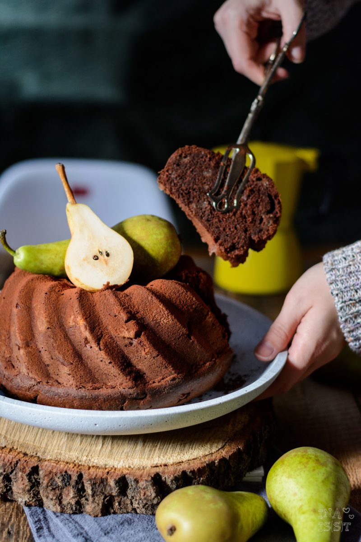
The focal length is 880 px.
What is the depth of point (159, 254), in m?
0.788
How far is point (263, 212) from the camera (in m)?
0.806
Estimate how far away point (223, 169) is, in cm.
80.3
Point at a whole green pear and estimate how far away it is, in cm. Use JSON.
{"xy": [151, 245], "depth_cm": 78.5}
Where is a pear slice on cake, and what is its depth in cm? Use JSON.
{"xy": [94, 247], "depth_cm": 76.2}
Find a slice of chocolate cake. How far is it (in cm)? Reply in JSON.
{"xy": [212, 222], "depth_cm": 80.5}
